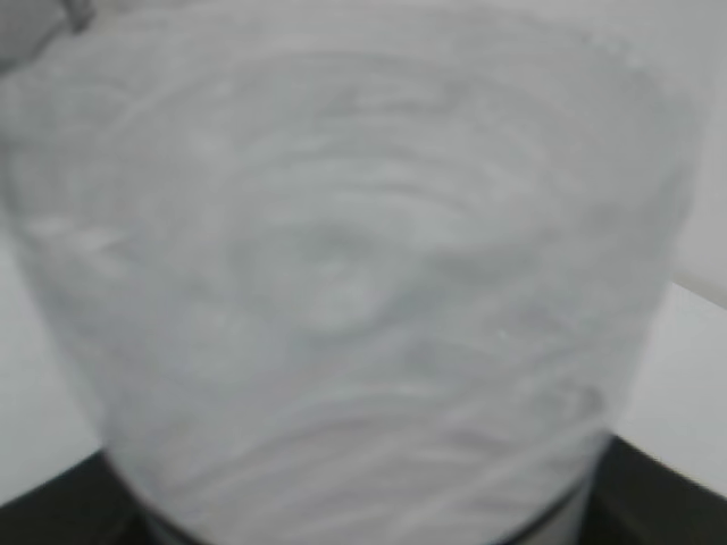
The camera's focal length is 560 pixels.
### Does pixel column 70, row 420 appear closer to the camera than pixel column 704, row 161 in this picture? (Y/N)
Y

### If I'm looking through this camera, how far away is pixel column 695, row 340, in meters? No need to be exact. Just the number.
0.38

### Compute the norm of the vector from pixel column 38, row 426 to pixel column 64, row 404. (Unit: meters) No need to be exact. Just the number.
0.02

### At what distance from the camera does pixel column 666, row 399 appear, in meters? No need to be exact. Just the number.
0.34

### What's the distance to pixel column 64, row 404 from the camera position, in meters? No need to be exact. Just the number.
0.34

### Is it the case that pixel column 688, row 307 lies farther from the camera than pixel column 38, row 426? (Y/N)
Y

